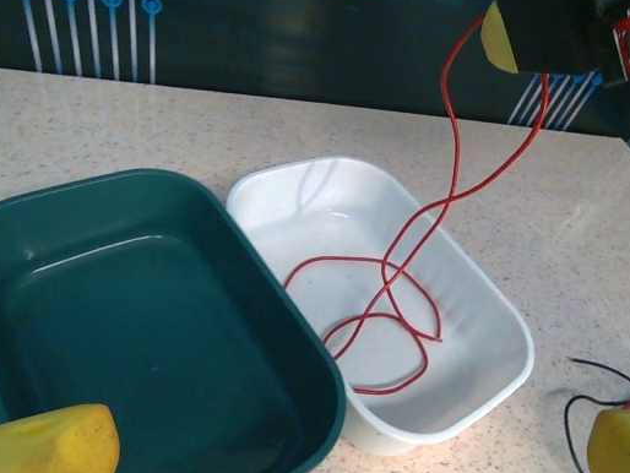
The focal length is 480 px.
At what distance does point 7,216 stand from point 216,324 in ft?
0.495

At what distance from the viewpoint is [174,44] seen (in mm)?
531

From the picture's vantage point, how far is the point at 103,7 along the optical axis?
49.0cm

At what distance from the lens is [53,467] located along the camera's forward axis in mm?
77

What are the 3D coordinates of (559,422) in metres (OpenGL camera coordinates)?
(0.201, -0.153, -0.371)

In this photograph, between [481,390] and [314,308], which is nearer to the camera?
[481,390]

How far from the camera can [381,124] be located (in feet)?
2.016

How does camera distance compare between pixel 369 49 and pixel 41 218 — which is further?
pixel 369 49

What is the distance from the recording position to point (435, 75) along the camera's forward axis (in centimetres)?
62.4

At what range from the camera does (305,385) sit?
0.307 m

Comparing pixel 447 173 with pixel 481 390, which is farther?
pixel 447 173

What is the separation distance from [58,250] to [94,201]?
0.046 m

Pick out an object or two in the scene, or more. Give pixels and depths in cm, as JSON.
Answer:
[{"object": "teal bin", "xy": [137, 333], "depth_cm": 33.7}, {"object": "white bin", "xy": [320, 196], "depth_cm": 44.8}]

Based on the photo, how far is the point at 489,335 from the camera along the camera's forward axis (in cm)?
37.2

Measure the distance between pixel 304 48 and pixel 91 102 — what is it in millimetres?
238

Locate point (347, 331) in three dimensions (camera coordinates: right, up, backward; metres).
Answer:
(0.027, -0.077, -0.382)

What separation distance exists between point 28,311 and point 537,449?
38.4cm

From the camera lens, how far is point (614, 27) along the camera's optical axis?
0.560 ft
